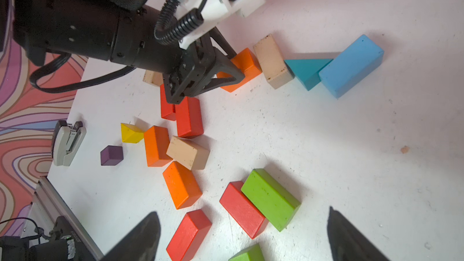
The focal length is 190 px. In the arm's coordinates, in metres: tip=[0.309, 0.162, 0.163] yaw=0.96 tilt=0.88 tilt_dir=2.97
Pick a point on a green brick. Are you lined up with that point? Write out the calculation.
Green brick: at (276, 203)
Spot straight below the gripper: (308, 196)
Offset right in the picture: about -0.029 m
Offset up in the picture: about -0.006 m
Picture right, in the arm's axes = (cos(yaw), sin(yaw)) = (cos(0.96), sin(0.96)) = (0.574, 0.819)
Picture up, in the arm's axes = (-sin(yaw), cos(yaw)) = (-0.819, 0.574)
Move = offset right * picture right + offset up * picture up = -0.029 * (0.574, 0.819) + (-0.006) * (-0.819, 0.574) = (-0.012, -0.027) m
Goal = tip + move = (0.309, 0.162) + (-0.012, -0.027) = (0.297, 0.135) m
Length of the move = sqrt((-0.012)^2 + (-0.027)^2) = 0.030 m
Lined up (within 0.02 m)? 0.030 >= 0.02, so no
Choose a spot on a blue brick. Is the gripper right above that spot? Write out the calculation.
Blue brick: at (359, 60)
Spot straight below the gripper: (308, 196)
Offset right in the picture: about 0.070 m
Offset up in the picture: about 0.128 m
Picture right, in the arm's axes = (cos(yaw), sin(yaw)) = (cos(0.96), sin(0.96)) = (0.574, 0.819)
Picture up, in the arm's axes = (-sin(yaw), cos(yaw)) = (-0.819, 0.574)
Move = offset right * picture right + offset up * picture up = 0.070 * (0.574, 0.819) + 0.128 * (-0.819, 0.574) = (-0.065, 0.131) m
Goal = tip + move = (0.309, 0.162) + (-0.065, 0.131) = (0.244, 0.293) m
Length of the move = sqrt((-0.065)^2 + 0.131^2) = 0.146 m
Lined up (within 0.02 m)? 0.146 >= 0.02, so no
